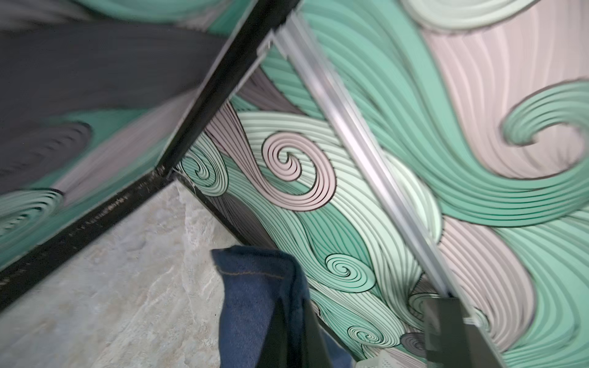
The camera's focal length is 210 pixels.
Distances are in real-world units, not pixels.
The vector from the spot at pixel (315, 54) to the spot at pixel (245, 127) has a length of 6.6 inches.
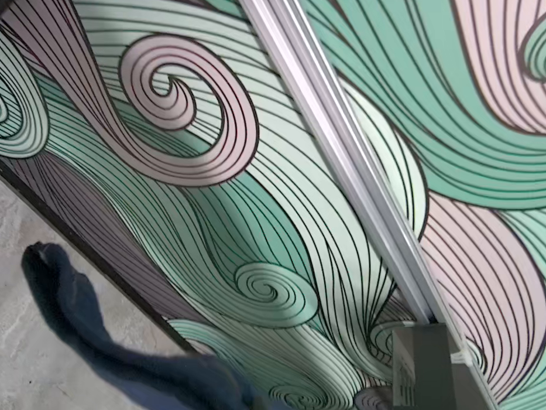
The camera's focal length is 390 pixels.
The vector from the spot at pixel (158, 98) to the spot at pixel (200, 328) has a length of 15.8 inches.
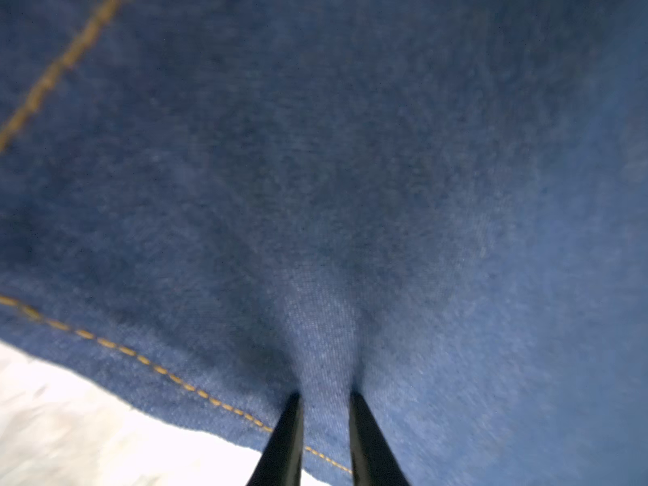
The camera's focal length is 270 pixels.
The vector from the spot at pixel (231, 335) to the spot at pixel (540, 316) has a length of 4.2 inches.
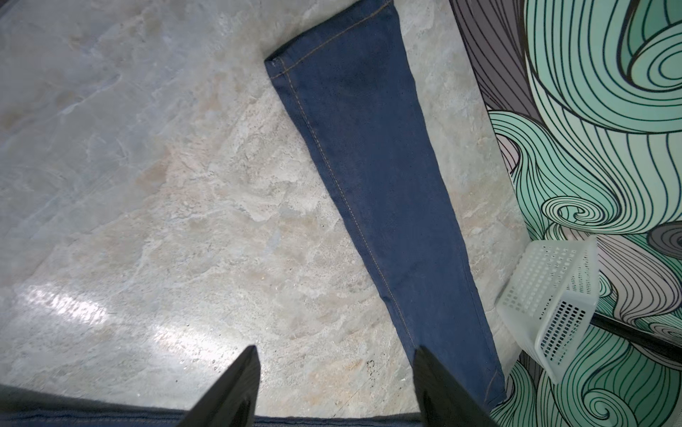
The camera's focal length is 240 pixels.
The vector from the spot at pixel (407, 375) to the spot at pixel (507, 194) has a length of 15.4 inches.
